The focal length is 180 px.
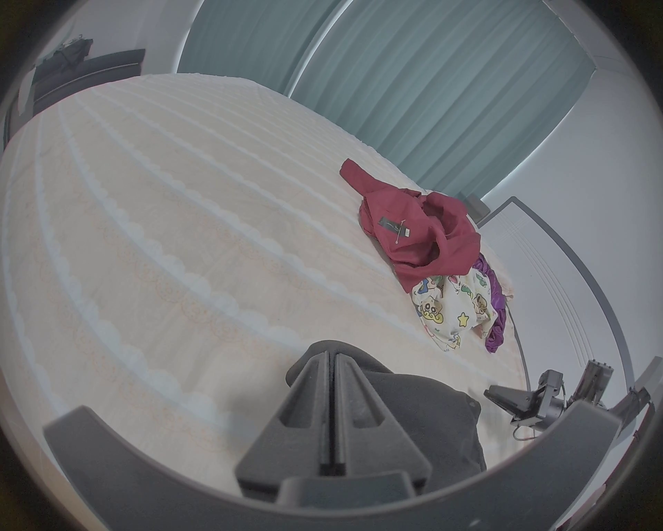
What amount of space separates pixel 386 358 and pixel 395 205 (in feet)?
0.703

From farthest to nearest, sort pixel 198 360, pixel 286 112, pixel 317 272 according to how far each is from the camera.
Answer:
pixel 286 112 > pixel 317 272 > pixel 198 360

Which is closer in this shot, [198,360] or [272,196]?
[198,360]

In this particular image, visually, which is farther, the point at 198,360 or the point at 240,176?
the point at 240,176

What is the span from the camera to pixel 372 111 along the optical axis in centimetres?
103.6

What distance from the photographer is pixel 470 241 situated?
0.898ft

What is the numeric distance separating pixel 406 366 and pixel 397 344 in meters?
0.029

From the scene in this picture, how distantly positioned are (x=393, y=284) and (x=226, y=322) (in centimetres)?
21.9

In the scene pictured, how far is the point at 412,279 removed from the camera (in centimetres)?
25.8

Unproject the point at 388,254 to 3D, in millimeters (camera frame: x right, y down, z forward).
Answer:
(88, -17, 264)

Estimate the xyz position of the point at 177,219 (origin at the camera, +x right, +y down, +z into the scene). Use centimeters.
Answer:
(-15.2, -4.6, 14.1)

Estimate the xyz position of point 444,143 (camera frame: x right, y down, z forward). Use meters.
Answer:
(0.861, -0.920, 1.045)

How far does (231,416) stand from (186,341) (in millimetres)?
60

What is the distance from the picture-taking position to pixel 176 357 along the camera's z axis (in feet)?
0.296

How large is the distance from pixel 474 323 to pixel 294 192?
1.133ft

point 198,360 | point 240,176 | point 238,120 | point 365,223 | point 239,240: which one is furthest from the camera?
point 238,120

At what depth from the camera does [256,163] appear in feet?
0.849

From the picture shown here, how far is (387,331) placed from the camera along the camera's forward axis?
20.1 cm

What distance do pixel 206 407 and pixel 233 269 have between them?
0.366 ft

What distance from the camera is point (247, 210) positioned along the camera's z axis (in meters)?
0.194

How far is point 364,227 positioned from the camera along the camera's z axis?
0.975 ft

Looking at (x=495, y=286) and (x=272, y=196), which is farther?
(x=495, y=286)

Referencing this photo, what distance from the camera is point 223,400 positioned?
9.2 cm
